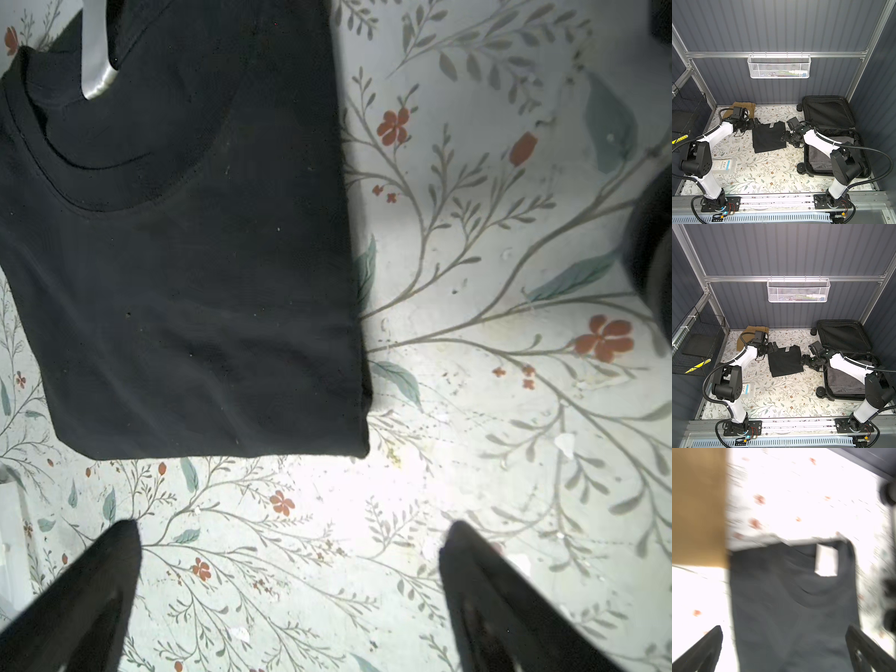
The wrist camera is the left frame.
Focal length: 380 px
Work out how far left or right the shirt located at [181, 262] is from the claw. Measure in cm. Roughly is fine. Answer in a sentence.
To line the gripper up with the shirt located at [181, 262], it needs to move 5 cm to the left.
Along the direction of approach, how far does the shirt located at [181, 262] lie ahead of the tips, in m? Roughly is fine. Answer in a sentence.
Measured along the approach axis, the fingertips are short of the shirt located at [181, 262] by 0.12 m.
